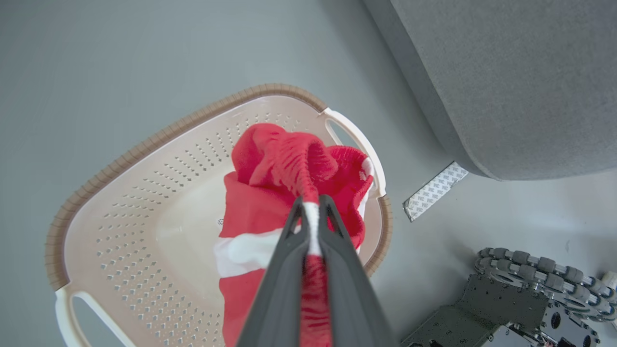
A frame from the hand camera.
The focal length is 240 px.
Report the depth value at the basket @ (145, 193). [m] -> 0.268m
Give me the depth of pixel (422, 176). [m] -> 0.477m
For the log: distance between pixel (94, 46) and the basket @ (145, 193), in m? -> 0.267m
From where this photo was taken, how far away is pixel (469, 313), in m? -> 0.401m
